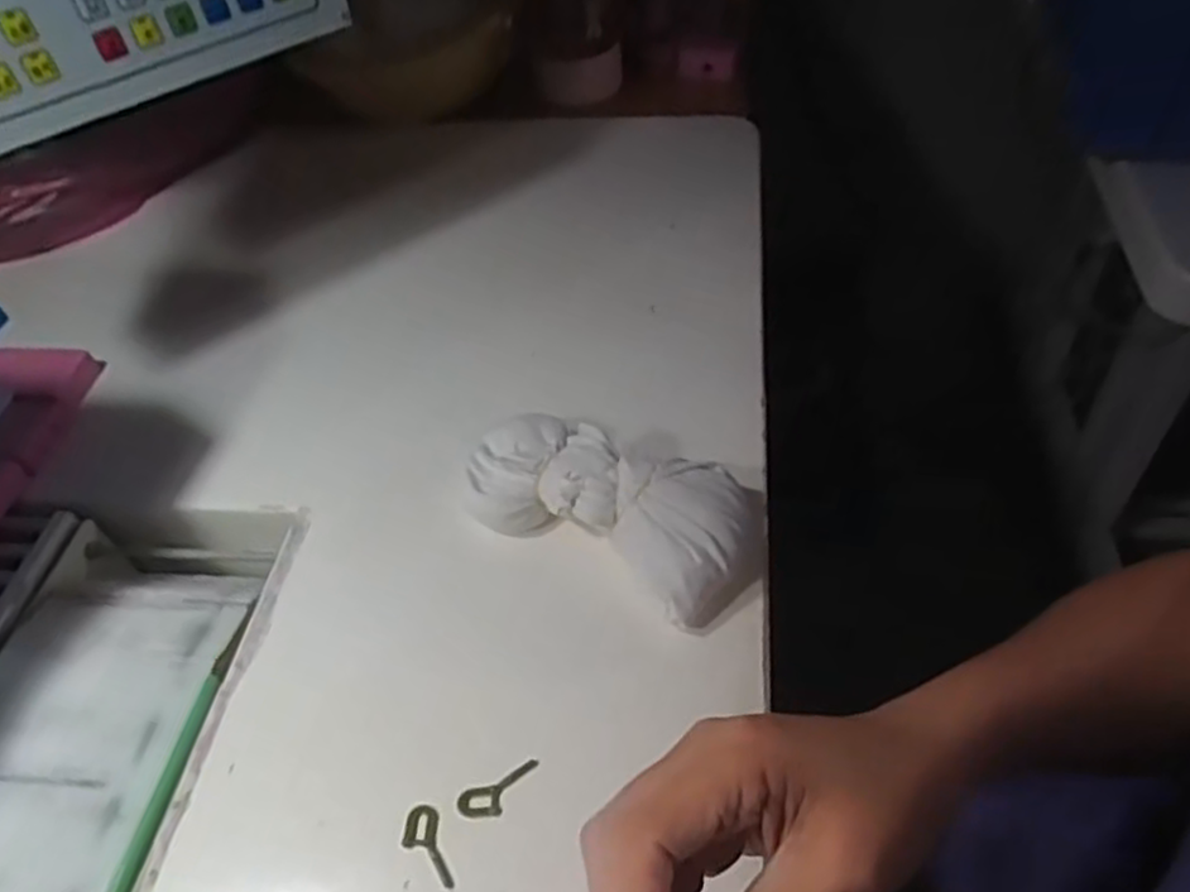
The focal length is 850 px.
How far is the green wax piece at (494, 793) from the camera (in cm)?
36.9
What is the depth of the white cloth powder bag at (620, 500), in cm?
44.2
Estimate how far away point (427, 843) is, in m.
0.35
